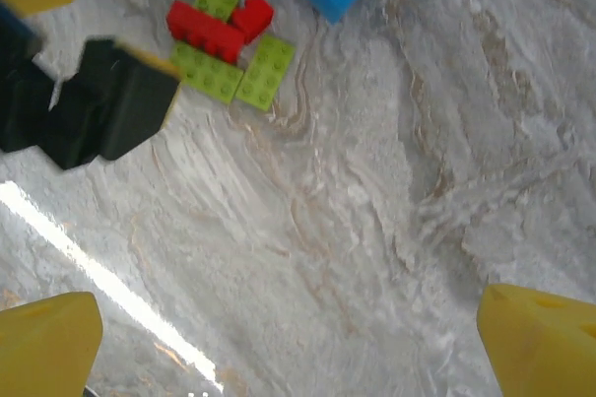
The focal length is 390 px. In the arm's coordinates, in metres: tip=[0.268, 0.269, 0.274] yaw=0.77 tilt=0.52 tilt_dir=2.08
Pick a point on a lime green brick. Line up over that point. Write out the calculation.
Lime green brick: pixel (203, 72)
Where the gripper would land: (246, 218)
Offset right in the image ~ -0.037 m
Offset up in the image ~ 0.129 m
Image right, in the arm's axes = (cos(yaw), sin(yaw)) = (cos(0.77), sin(0.77)) = (0.718, 0.696)
Image up, in the arm's axes = (-sin(yaw), cos(yaw)) = (-0.696, 0.718)
Move = offset right * image right + offset up * image up = -0.037 * (0.718, 0.696) + 0.129 * (-0.696, 0.718) = (-0.116, 0.067) m
Target = tip + move = (0.268, 0.269) + (-0.116, 0.067) = (0.152, 0.336) m
Length of the move = sqrt((-0.116)**2 + 0.067**2) = 0.134 m
Lined up before the move (within 0.02 m)? 0.134 >= 0.02, so no
